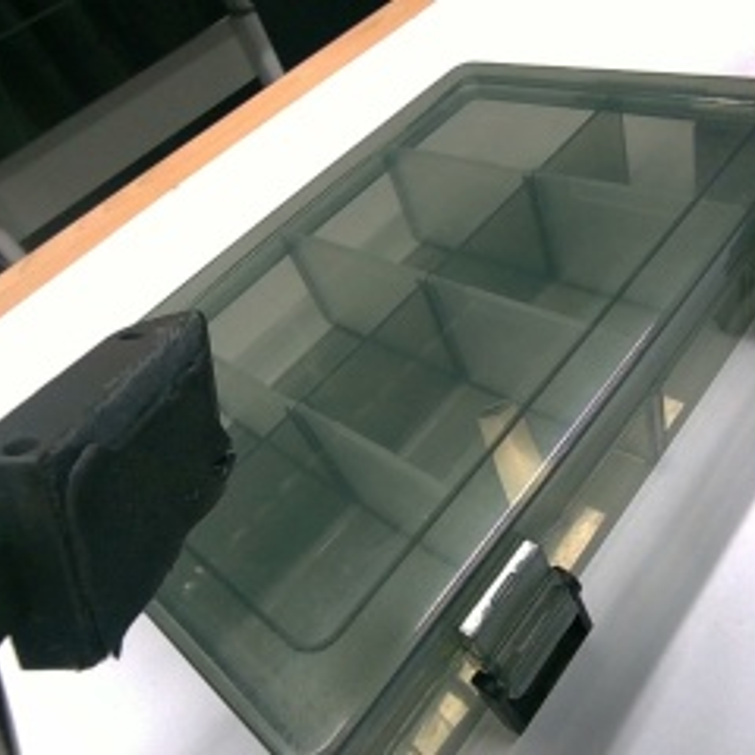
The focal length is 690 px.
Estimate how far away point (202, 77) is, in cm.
166.6
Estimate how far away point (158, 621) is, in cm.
12.7
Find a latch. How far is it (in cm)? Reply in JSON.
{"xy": [530, 621], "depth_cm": 12.1}
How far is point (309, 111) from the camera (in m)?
0.387
